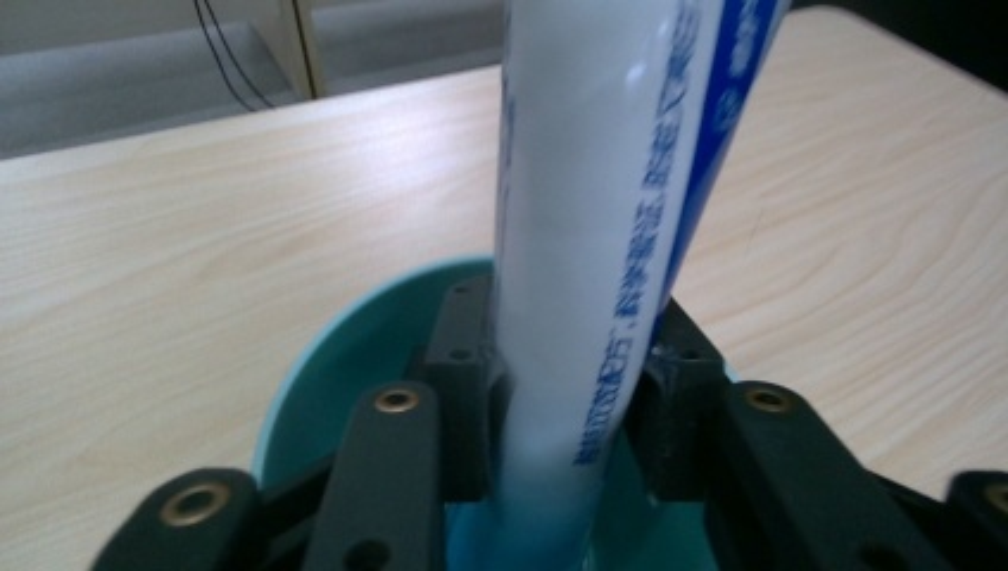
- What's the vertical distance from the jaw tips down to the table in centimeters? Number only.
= 9.2
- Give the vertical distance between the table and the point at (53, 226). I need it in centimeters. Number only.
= 0.0
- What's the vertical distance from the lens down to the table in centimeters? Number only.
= 18.5
